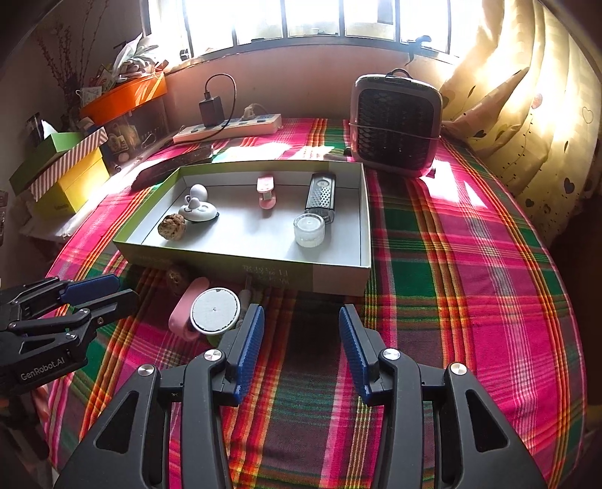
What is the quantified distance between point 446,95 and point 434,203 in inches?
14.32

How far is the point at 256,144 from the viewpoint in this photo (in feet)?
1.27

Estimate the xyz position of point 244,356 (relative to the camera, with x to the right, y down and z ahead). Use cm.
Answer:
(-2.0, 3.9, 7.9)

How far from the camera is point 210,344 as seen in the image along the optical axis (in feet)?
0.49

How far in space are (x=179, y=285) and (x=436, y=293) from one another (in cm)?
20.4

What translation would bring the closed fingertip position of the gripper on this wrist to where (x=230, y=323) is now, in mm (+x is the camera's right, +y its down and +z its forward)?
(-42, 6, 0)

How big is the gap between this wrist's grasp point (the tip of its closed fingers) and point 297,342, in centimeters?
3.2

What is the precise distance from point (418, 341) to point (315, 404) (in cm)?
8.3

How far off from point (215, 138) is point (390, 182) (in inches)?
14.95

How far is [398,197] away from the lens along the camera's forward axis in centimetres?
25.2

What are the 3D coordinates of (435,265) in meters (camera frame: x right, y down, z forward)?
(0.123, 0.012, 0.182)

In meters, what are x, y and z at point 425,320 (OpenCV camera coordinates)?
(0.095, 0.051, 0.150)

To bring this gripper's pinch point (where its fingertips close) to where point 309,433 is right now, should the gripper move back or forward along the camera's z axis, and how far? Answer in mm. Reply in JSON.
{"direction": "back", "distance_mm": 22}

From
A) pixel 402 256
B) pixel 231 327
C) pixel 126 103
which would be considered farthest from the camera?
pixel 126 103

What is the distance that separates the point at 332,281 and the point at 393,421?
11.5cm

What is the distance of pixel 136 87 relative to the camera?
355mm

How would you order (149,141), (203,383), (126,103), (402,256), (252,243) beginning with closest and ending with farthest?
(203,383) → (402,256) → (252,243) → (126,103) → (149,141)

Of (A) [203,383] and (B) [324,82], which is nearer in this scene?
(A) [203,383]

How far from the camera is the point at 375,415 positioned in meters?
0.11

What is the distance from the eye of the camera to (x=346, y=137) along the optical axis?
39.3 cm

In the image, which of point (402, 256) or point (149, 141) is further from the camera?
point (149, 141)

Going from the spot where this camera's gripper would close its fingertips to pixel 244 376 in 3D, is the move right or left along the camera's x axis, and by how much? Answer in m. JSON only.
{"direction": "left", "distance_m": 0.021}

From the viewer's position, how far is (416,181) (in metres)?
0.28

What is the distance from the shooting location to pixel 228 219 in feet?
0.79

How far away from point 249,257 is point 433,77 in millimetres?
613

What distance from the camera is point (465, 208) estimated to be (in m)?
0.23
